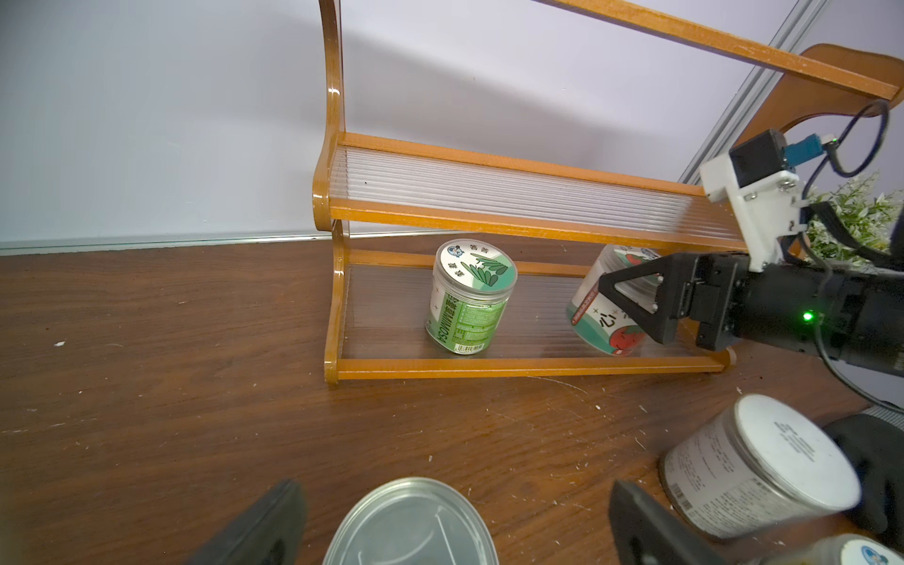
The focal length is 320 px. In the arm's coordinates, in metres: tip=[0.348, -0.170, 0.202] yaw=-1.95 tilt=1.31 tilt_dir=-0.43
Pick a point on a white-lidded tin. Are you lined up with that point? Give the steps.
White-lidded tin: at (761, 469)
Where the gripper would land, going straight down: (421, 547)
Offset right in the image ≈ 0.249 m
Offset up in the image ≈ 0.059 m
Image right, in the arm's axes = (cos(yaw), sin(yaw)) = (cos(-1.95), sin(-1.95)) = (-0.370, -0.929)
Image up, in the arm's axes = (-sin(yaw), cos(yaw)) = (0.929, -0.370)
Move = offset right · image right + offset up · image up = 0.249 · (-0.370, -0.929) + 0.059 · (0.929, -0.370) = (-0.037, -0.253) m
Goal = tip + move = (0.348, -0.170) + (-0.037, -0.253) = (0.311, -0.423) m
Distance to move = √((-0.037)² + (-0.253)²) = 0.256 m
Lined up (within 0.02 m)? 0.256 ≥ 0.02, so no
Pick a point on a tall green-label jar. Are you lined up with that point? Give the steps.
Tall green-label jar: at (475, 273)
Where the gripper would land, going straight down: (421, 547)
Offset right in the image ≈ 0.039 m
Offset up in the image ≈ 0.208 m
Image right, in the arm's axes = (cos(yaw), sin(yaw)) = (cos(-1.95), sin(-1.95)) = (-0.370, -0.929)
Image up, in the arm's axes = (-sin(yaw), cos(yaw)) = (0.929, -0.370)
Move = offset right · image right + offset up · image up = 0.039 · (-0.370, -0.929) + 0.208 · (0.929, -0.370) = (0.179, -0.113) m
Goal = tip + move = (0.348, -0.170) + (0.179, -0.113) = (0.527, -0.283) m
Distance to move = √(0.179² + (-0.113)²) = 0.212 m
Lined up (within 0.02 m)? 0.212 ≥ 0.02, so no
